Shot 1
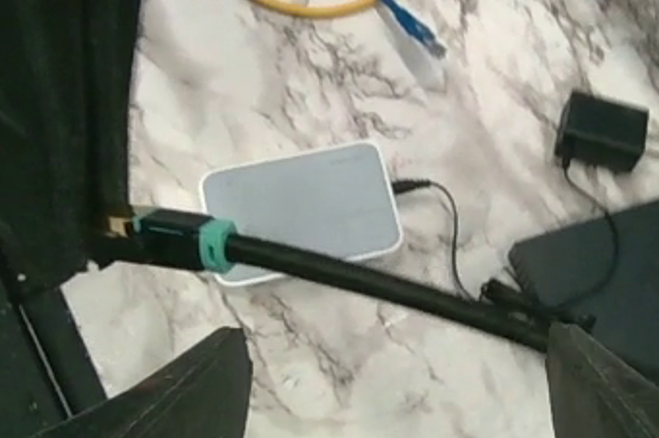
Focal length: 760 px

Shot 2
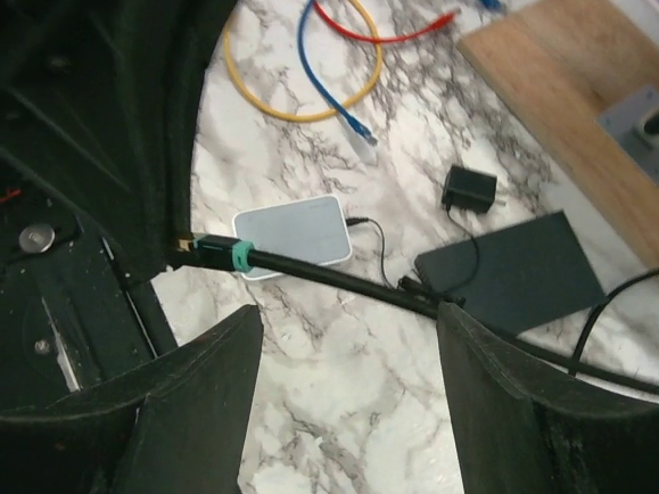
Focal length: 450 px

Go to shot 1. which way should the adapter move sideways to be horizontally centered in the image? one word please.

left

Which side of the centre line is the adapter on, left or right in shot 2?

right

